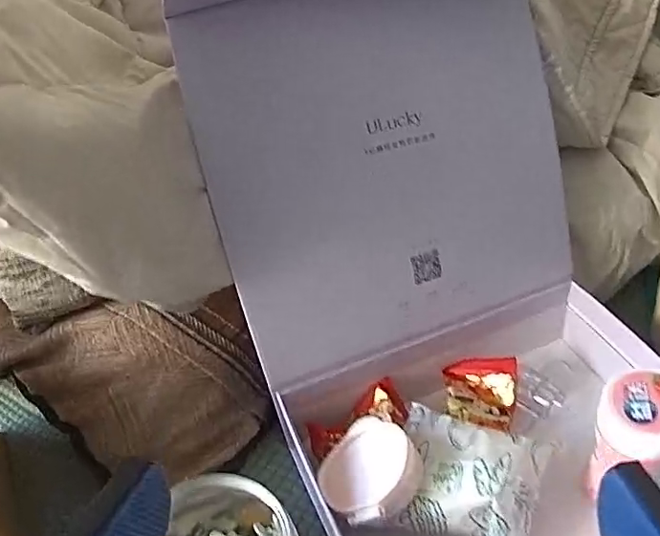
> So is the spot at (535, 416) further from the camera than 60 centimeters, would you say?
No.
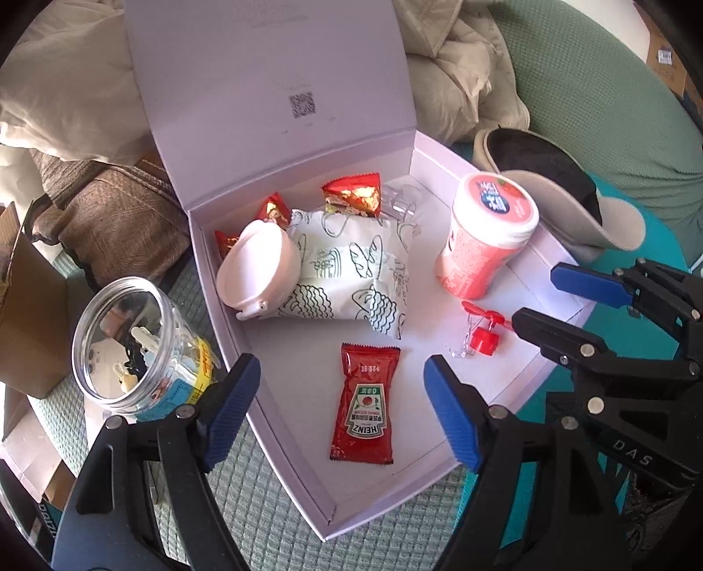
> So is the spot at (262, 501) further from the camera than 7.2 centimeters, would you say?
Yes.
